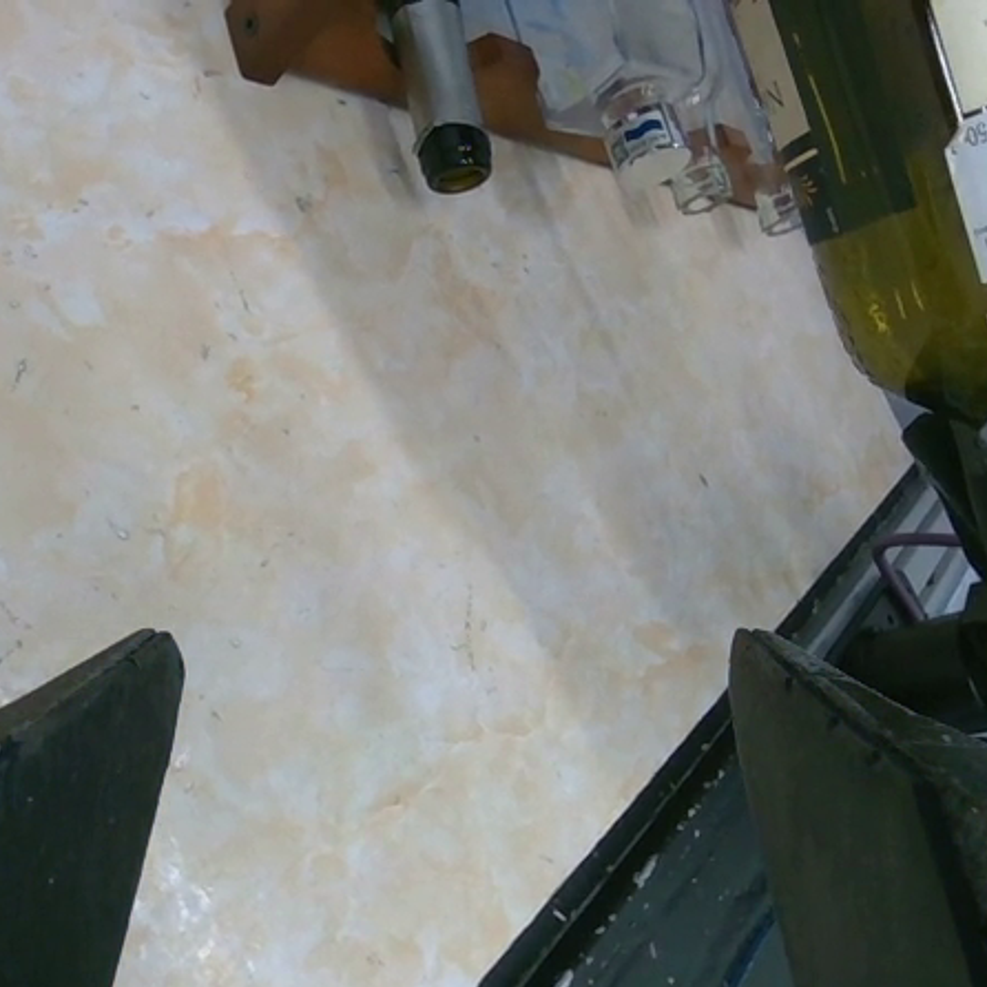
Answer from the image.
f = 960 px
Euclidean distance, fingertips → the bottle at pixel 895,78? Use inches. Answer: 9.1 inches.
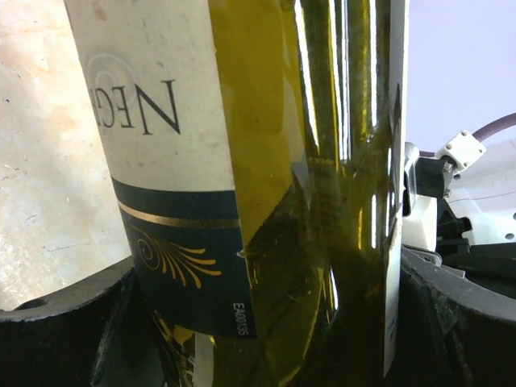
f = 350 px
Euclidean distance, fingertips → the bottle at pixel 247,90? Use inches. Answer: 3.8 inches.
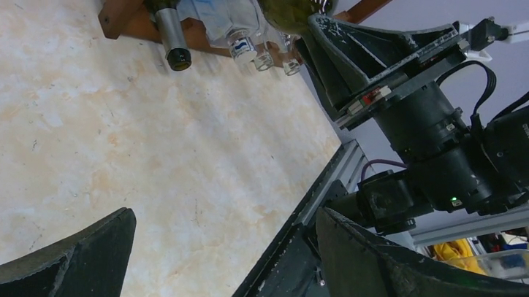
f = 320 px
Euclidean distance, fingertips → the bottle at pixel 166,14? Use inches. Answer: 12.6 inches.
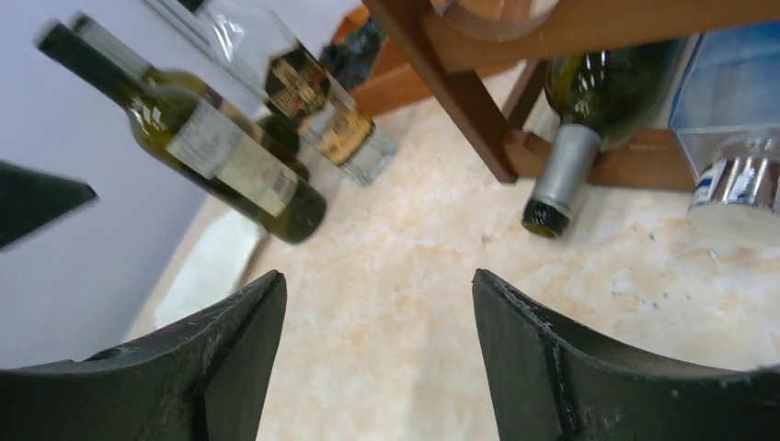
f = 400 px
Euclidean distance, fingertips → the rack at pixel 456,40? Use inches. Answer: 5.7 inches.
